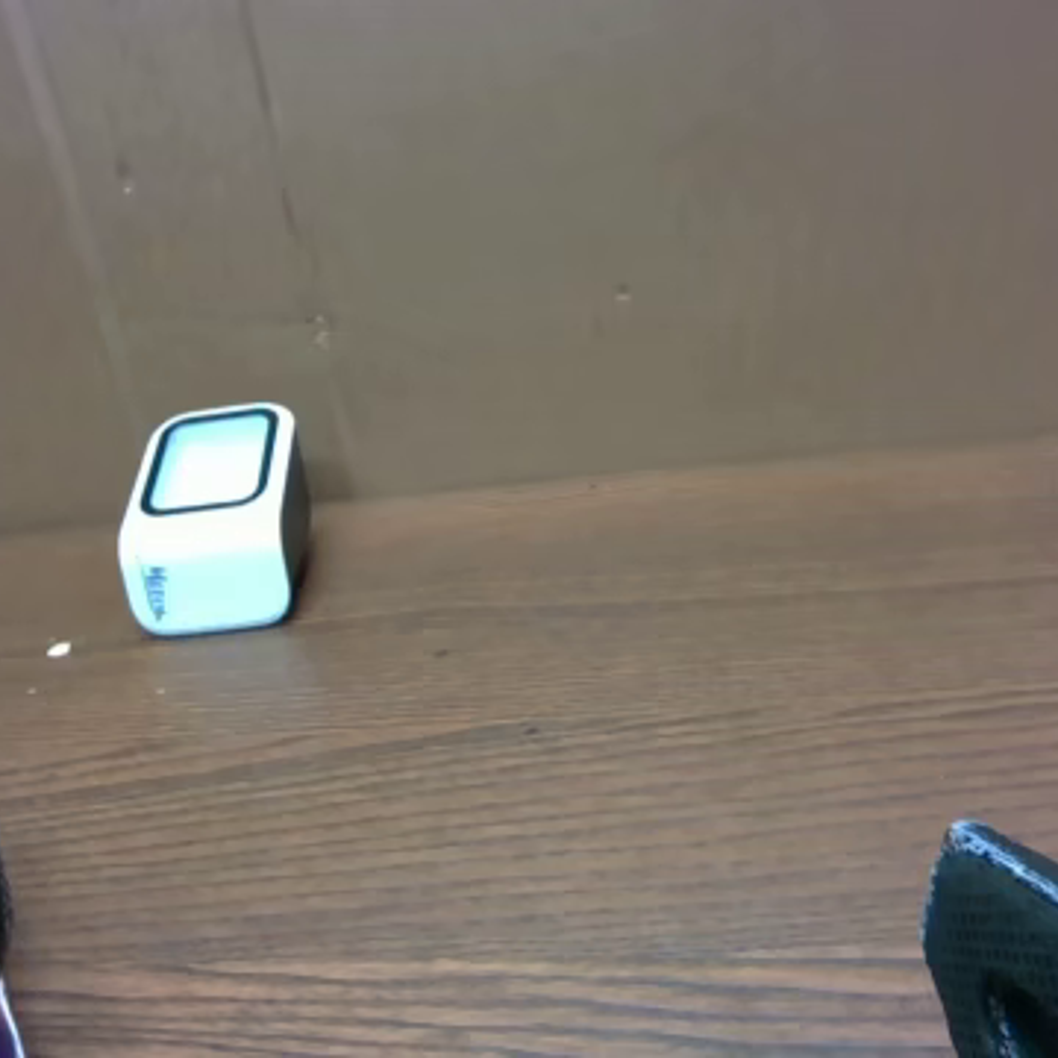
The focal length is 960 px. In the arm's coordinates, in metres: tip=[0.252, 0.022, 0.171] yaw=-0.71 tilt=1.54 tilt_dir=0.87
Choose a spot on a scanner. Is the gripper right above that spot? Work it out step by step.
Scanner: at (213, 521)
Going straight down, the gripper lands: below the picture
Gap right in the picture ≈ -0.156 m
Gap up in the picture ≈ 0.383 m
Picture right, in the arm's axes = (cos(yaw), sin(yaw)) = (cos(-0.71), sin(-0.71)) = (0.758, -0.652)
Picture up, in the arm's axes = (-sin(yaw), cos(yaw)) = (0.652, 0.758)
Move = gap right × picture right + gap up × picture up = -0.156 × (0.758, -0.652) + 0.383 × (0.652, 0.758) = (0.131, 0.392) m
Target = tip + move = (0.252, 0.022) + (0.131, 0.392) = (0.383, 0.414) m
Distance to move = √(0.131² + 0.392²) = 0.413 m
Lined up (within 0.02 m)? 0.413 ≥ 0.02, so no
